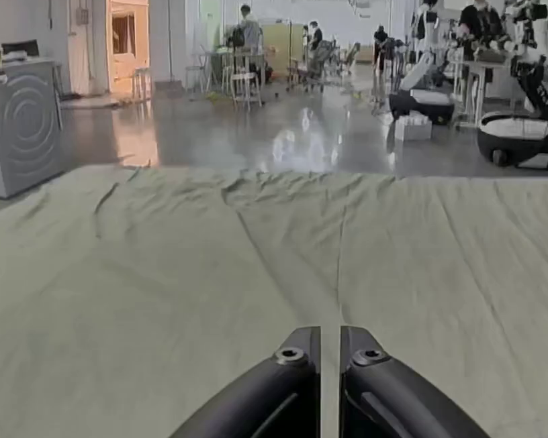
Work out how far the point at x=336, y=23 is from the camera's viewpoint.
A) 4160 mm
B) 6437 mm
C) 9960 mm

B

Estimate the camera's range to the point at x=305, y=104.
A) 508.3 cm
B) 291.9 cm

A

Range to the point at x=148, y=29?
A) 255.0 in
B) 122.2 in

A

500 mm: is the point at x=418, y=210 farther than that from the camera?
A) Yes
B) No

A

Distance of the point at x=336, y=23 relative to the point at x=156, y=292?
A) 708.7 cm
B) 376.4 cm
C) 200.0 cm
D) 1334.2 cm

A

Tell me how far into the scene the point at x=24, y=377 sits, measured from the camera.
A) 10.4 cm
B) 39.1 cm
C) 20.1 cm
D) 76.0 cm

B

